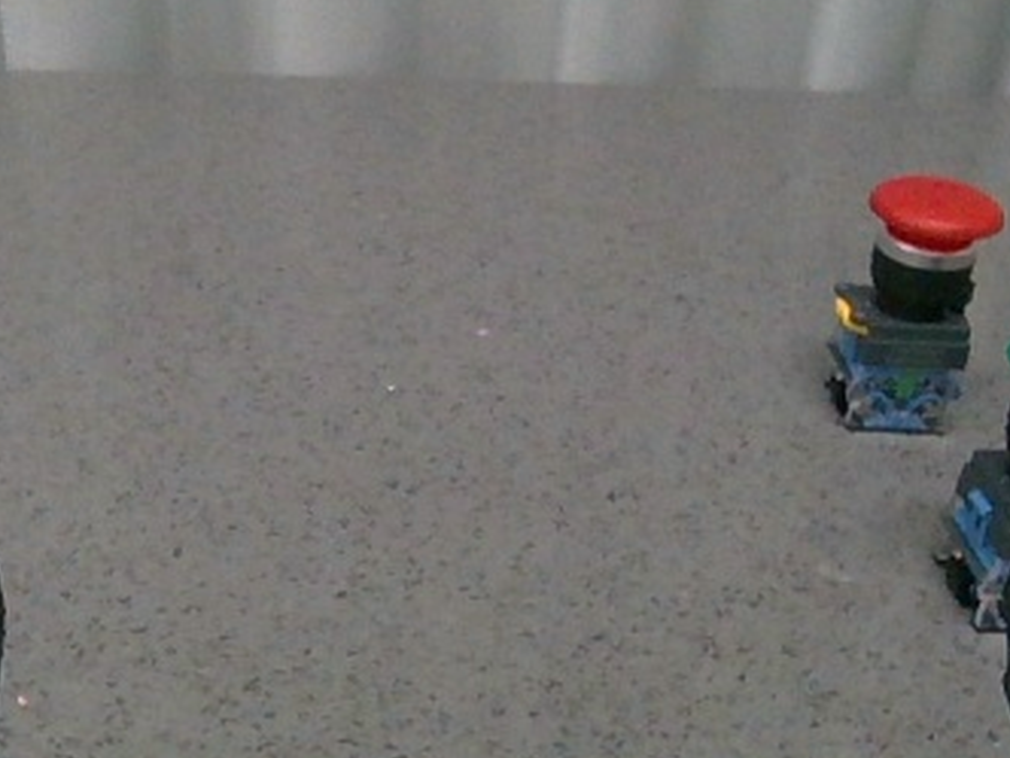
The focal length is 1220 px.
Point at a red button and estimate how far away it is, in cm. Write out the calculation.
Pixel: (941, 214)
Opposite edges: (877, 213), (1002, 213)
Apparent span = 1002 - 877 = 125 px
Actual span: about 3.5 cm
Depth = focal length * actual span / apparent span = 1220 * 3.5 / 125 = 34.2 cm
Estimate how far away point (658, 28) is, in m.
0.689
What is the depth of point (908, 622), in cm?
31.1
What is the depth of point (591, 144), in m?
0.608
